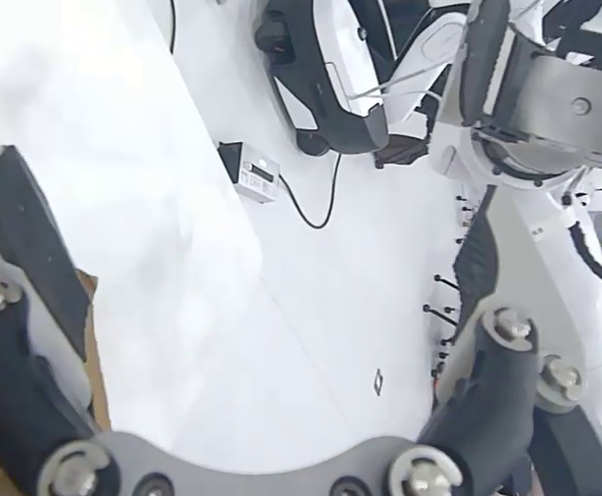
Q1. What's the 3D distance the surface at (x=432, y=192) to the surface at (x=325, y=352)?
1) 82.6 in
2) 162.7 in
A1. 1

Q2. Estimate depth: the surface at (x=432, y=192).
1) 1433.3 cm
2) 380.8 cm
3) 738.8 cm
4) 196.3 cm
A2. 2

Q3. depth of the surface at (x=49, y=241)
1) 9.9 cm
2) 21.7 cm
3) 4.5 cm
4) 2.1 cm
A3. 1

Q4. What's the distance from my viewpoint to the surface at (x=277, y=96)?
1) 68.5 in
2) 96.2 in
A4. 1

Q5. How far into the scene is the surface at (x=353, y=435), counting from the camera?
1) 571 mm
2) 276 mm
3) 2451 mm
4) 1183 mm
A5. 3

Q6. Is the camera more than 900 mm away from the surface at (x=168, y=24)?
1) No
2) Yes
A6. 2

